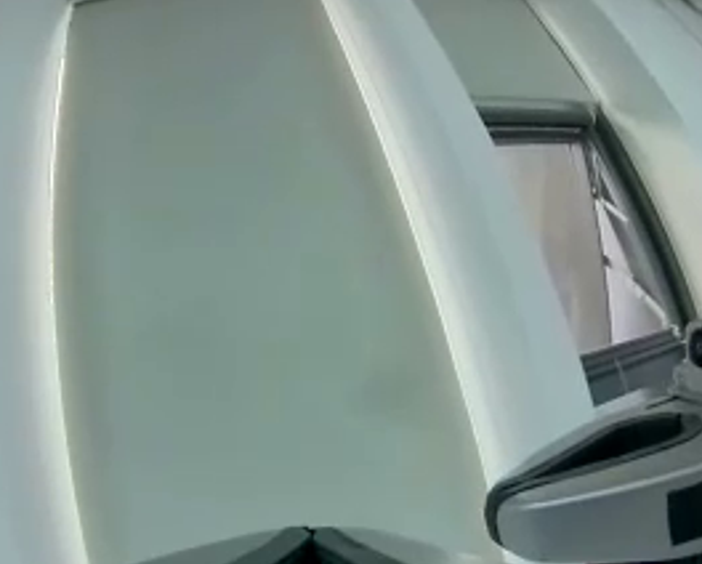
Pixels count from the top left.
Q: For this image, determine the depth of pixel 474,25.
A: It's about 47 in away.
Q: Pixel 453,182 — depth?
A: 28 in, roughly.
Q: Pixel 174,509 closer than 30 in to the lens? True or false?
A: True.
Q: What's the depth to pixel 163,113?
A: Looks like 33 in.
